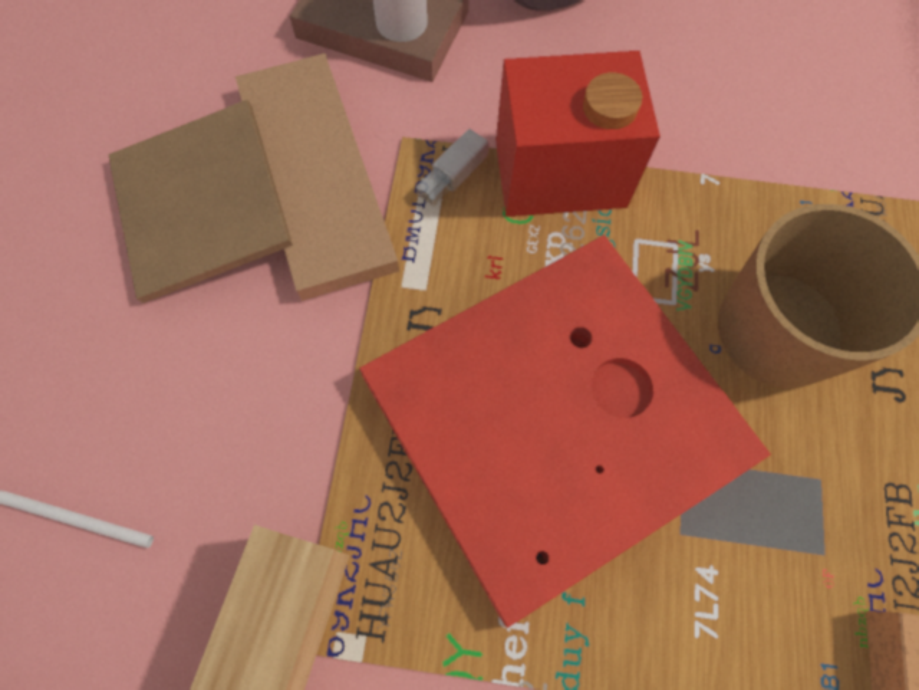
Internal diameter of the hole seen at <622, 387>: 3 cm
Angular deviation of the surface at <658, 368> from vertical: 90°
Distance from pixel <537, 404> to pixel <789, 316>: 14 cm
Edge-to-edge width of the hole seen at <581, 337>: 1 cm
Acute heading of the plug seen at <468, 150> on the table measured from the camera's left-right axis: 51°
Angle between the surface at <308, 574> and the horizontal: 0°
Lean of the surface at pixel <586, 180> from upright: 0°
